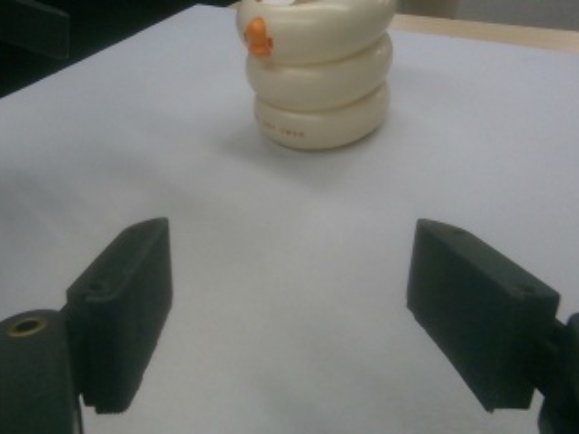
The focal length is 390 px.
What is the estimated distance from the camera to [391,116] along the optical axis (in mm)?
312

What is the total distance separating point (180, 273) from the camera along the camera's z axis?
0.222 m

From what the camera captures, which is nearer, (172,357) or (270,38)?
(172,357)

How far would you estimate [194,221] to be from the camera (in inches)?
9.94

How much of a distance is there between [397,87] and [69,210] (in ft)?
0.925

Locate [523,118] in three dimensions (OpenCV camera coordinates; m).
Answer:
(0.165, -0.070, 0.293)

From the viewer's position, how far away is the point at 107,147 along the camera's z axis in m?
0.329

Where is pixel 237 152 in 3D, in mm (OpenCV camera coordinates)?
(-40, -50, 302)

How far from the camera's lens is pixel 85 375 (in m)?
0.065

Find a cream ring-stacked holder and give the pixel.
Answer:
(319, 76)

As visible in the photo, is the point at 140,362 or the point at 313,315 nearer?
the point at 140,362

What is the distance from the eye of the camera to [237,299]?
0.680 feet

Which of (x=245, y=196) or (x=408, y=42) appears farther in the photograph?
(x=408, y=42)

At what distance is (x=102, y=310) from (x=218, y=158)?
0.806ft

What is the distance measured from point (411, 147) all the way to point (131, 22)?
1.646 feet

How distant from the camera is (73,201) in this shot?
0.920ft

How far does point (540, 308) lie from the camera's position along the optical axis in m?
0.071

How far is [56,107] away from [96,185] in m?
0.170
